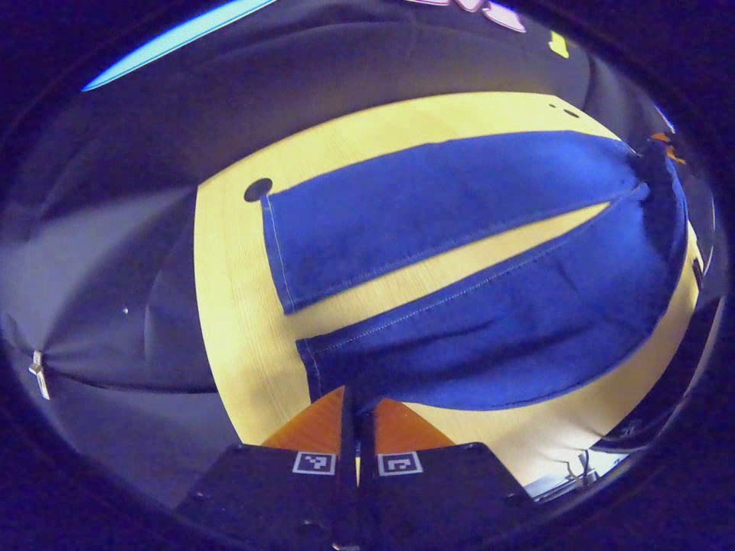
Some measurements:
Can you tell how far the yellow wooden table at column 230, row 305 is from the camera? 295 millimetres
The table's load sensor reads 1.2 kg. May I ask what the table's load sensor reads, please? The table's load sensor reads 1.2 kg.
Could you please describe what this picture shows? A gripper with orange fingertips is positioned at the edge of a light wooden table on which a pair of blue trousers is laid out, with dark fabric behind it.
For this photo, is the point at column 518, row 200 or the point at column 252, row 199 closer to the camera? the point at column 518, row 200
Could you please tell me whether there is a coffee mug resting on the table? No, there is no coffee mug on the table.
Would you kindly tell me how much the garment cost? Sorry, the photo can't show that.
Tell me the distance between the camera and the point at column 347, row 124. 396 millimetres
